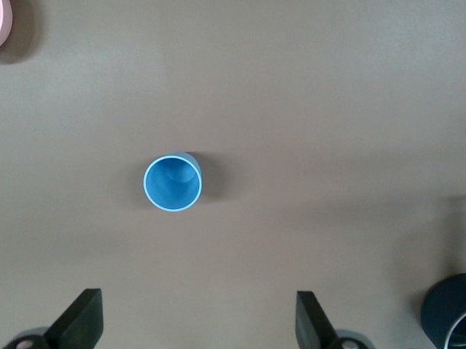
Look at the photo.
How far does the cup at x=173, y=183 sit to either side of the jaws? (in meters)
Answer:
The left/right gap between the gripper fingers and the cup at x=173, y=183 measures 0.067 meters to the left.
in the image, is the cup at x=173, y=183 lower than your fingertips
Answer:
No.
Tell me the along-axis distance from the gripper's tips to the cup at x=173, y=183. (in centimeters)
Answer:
Along the tool axis, the cup at x=173, y=183 sits beyond the tool tip by 37.3 centimeters.
